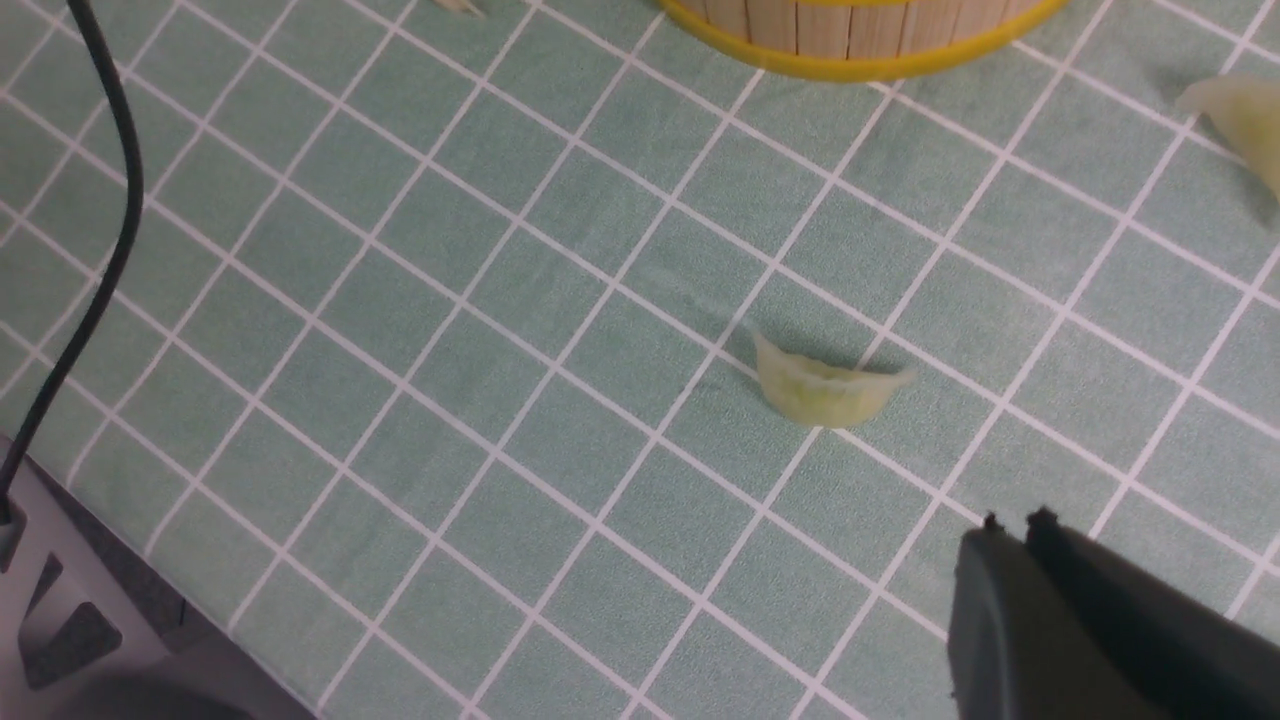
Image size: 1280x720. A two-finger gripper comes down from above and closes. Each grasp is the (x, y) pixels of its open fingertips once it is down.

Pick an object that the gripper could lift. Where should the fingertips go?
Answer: [[806, 455], [837, 337]]

